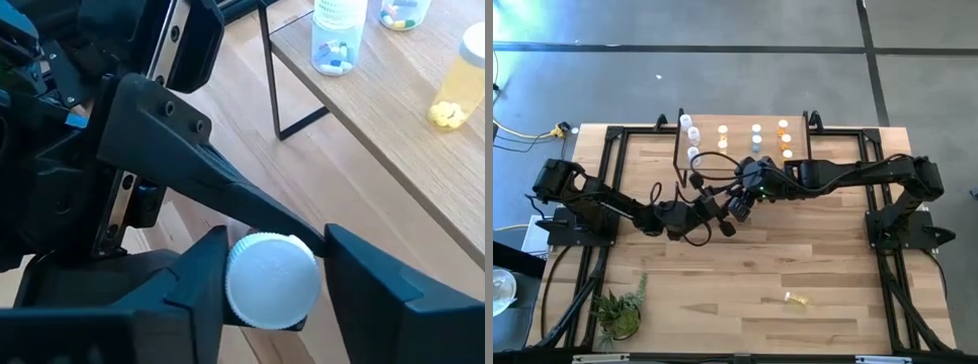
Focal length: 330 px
### How far do you reckon the spot at (298, 113) is from the white-capped bottle at (271, 280)?
~13.6 inches

### How far do you reckon the spot at (285, 253) is from the spot at (397, 194)?
~11.7 inches

### How far do you reckon the spot at (119, 260) is from the spot at (243, 266)?
~2.3 inches

### How far do you reckon the spot at (72, 128) is from the spot at (338, 270)?
~3.7 inches

### Where along the depth axis is the white-capped bottle at (271, 280), counting from the camera?
~3.5 inches

